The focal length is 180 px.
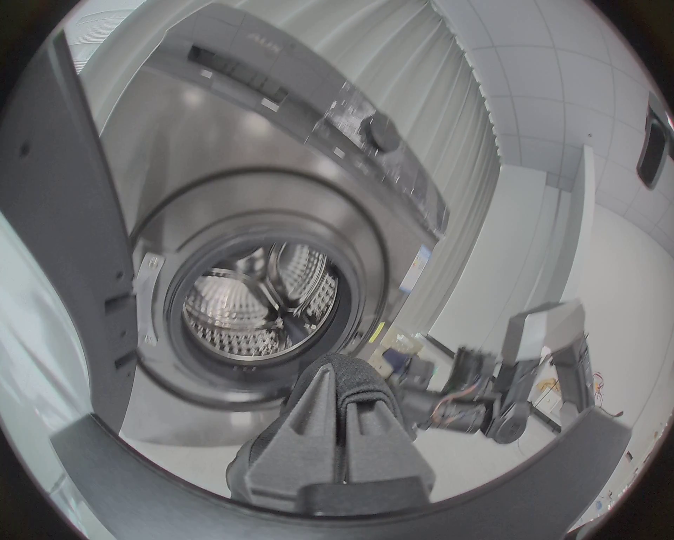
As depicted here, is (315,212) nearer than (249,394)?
Yes

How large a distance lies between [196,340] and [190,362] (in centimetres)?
5.8

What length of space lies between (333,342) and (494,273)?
2.43m

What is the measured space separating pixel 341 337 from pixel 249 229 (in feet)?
0.88

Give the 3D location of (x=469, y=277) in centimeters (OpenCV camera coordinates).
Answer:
(168.8, 10.2, 201.2)

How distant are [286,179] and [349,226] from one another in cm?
11.5

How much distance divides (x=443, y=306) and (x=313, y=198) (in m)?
2.48

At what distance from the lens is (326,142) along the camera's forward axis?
18.8 cm

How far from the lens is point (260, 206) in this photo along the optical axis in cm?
19.4

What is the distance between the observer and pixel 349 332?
0.36 m

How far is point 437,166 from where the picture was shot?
3.510ft

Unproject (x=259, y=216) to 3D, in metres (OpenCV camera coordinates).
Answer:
(-0.090, -0.062, 0.198)

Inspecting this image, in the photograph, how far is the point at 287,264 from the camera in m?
0.56

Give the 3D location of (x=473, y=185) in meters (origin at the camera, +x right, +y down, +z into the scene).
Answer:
(1.368, -0.843, 1.465)

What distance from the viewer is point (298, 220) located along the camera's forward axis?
0.23m

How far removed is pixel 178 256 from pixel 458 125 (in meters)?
1.82

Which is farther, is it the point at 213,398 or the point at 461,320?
the point at 461,320

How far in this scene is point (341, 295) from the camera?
352 millimetres

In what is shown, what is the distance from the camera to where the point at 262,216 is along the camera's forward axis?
200 mm

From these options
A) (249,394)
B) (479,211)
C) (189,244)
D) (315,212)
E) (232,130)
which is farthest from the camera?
(479,211)

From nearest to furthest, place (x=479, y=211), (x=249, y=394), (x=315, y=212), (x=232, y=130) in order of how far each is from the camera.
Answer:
(x=232, y=130), (x=315, y=212), (x=249, y=394), (x=479, y=211)

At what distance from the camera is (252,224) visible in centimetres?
19.4
